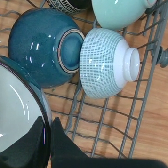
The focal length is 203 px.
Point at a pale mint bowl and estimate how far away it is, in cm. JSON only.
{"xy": [119, 1], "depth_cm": 27.7}
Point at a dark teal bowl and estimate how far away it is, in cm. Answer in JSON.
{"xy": [46, 46], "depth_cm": 25.6}
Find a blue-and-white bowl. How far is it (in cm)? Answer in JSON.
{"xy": [105, 62], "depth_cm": 26.9}
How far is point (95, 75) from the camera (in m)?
0.275
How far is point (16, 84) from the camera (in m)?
0.157
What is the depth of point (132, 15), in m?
0.295
